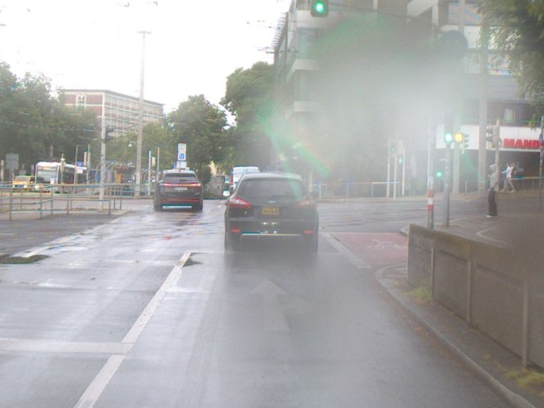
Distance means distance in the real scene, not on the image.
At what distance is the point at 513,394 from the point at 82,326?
433cm

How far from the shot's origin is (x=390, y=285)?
14.0 metres

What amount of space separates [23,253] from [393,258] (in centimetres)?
637

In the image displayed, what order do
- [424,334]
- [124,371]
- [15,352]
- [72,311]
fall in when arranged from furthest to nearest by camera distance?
1. [72,311]
2. [424,334]
3. [15,352]
4. [124,371]

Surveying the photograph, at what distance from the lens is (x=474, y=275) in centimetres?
1019

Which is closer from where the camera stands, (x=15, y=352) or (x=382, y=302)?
(x=15, y=352)

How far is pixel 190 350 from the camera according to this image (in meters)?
8.61

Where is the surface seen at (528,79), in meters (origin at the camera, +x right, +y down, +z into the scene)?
(3.92, -1.82, 16.04)

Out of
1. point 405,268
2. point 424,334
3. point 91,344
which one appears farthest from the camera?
point 405,268

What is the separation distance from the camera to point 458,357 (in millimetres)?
8621

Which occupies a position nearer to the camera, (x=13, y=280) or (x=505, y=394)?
(x=505, y=394)

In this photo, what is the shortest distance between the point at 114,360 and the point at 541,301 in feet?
10.7

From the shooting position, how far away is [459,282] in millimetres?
11047

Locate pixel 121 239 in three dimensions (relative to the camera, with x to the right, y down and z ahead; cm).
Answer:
(-313, 70, 2192)

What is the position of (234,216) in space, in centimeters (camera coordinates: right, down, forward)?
(-67, 22, 1915)

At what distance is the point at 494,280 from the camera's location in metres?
9.47

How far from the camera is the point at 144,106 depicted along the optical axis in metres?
74.5

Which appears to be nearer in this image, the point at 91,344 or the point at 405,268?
the point at 91,344

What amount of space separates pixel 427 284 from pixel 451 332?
113 inches

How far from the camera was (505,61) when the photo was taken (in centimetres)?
1618

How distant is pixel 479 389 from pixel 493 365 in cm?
74

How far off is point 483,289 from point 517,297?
134 cm

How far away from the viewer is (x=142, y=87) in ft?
244
